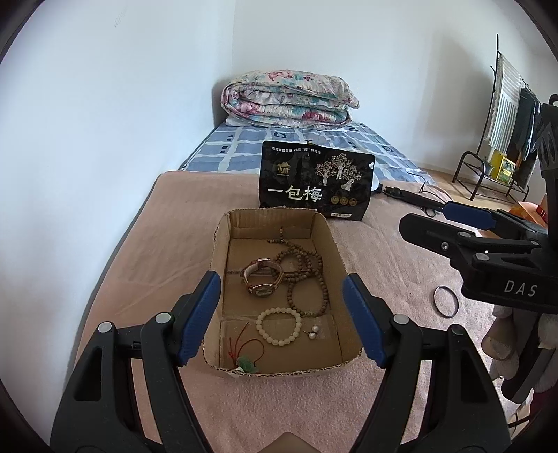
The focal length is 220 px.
Q1. Looking at this photo, is pixel <172, 143> or pixel <268, 401> farther from where the picture was taken?
A1. pixel <172, 143>

Q2. What's the camera depth reading for the cardboard box near <279, 223>? A rough figure will do. Write numbers in words.
A2. three hundred eighty-four millimetres

Q3. Range to pixel <443, 160>? A rough figure will do. Write numbers in words.
A3. one thousand seven hundred seventeen millimetres

Q4. Which one's nearer, pixel <434, 243> or pixel <213, 379>?
A4. pixel <434, 243>

Q5. Tell me the distance from the camera to pixel <108, 227>. A rough figure will do. Write numbers in words.
A5. three hundred twenty-four millimetres

Q6. Estimate how far from the lens pixel <255, 68> is. A rough figure will do. Write numbers in words.
A6. one thousand two hundred sixty-eight millimetres

Q7. The cardboard box near <279, 223> to pixel <268, 401>, how far? A rough figure will do. Write numbers in words.
A7. two hundred eighty-seven millimetres

Q8. Pixel <255, 68> from pixel <172, 143>, distance? A rough figure will do. Write numbers in words.
A8. one thousand ninety-five millimetres

